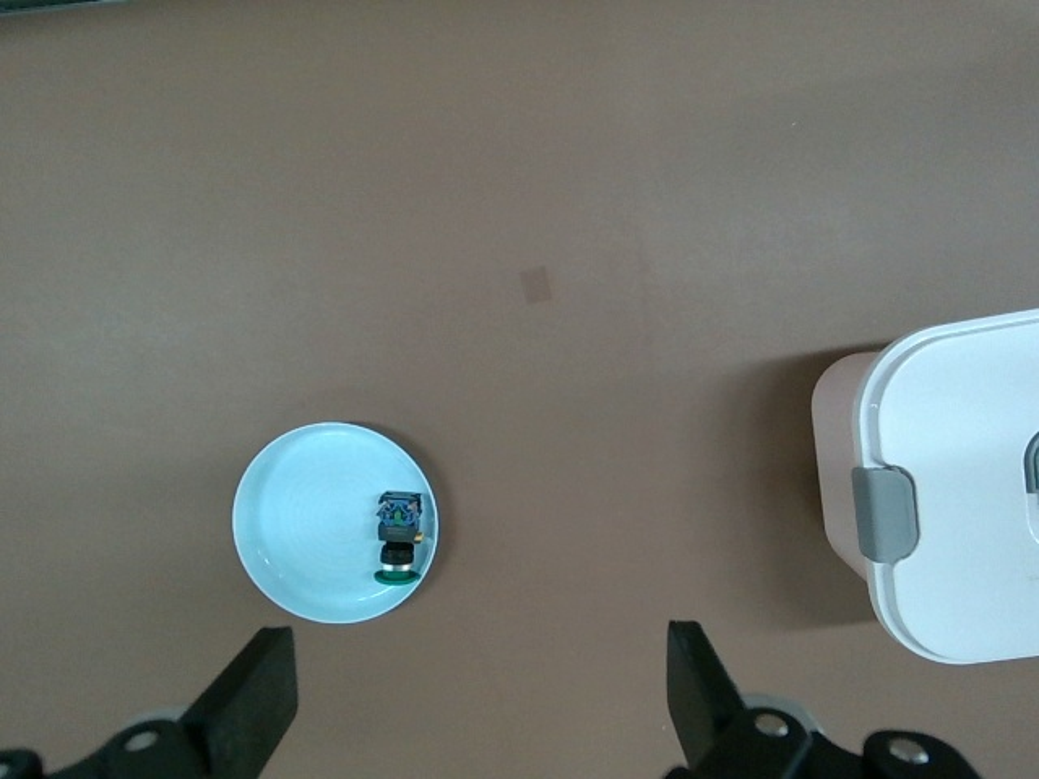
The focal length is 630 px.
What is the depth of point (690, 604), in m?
0.585
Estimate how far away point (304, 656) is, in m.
0.591
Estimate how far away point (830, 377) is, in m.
0.520
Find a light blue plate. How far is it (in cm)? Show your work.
Location: (294, 520)
Edge pixels: (262, 450), (407, 596)
Size in the image = √((407 − 262)² + (596 − 450)²) = 206 px
Actual size ≈ 18.5 cm
Depth = focal length × actual size ÷ size in the image = 630 × 18.5 ÷ 206 = 56.6 cm
